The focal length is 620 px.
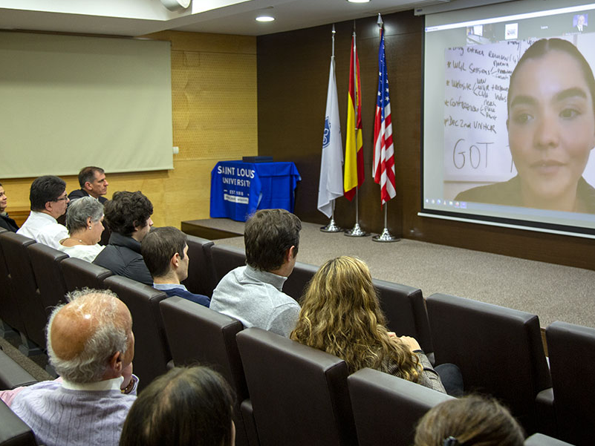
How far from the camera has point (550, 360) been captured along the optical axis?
2073 mm

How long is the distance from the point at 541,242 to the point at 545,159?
0.79 metres

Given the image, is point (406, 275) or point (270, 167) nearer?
point (406, 275)

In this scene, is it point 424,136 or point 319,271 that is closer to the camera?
point 319,271

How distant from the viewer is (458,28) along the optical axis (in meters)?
6.16

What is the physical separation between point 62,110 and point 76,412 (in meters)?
6.58

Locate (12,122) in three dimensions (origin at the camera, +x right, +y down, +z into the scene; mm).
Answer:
(-3281, -1162, 7136)

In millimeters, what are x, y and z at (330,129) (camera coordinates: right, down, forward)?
(407, -1139, 7478)

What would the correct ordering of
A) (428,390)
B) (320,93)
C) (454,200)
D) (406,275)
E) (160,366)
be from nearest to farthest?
(428,390)
(160,366)
(406,275)
(454,200)
(320,93)

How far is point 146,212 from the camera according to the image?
11.7ft

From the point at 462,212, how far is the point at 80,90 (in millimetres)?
4765

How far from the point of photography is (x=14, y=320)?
4418 millimetres

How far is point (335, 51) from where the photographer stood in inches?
302

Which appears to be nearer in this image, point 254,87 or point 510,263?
point 510,263

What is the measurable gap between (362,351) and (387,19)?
575cm

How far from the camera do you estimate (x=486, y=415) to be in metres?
0.90

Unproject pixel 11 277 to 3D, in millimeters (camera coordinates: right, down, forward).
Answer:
(-1967, 378, 4271)

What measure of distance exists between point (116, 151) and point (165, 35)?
168 centimetres

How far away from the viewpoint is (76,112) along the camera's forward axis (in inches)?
298

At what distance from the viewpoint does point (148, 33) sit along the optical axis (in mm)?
7555

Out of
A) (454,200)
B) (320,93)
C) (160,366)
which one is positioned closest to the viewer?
(160,366)

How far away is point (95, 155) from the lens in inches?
305

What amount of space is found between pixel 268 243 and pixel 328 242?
4.46 meters
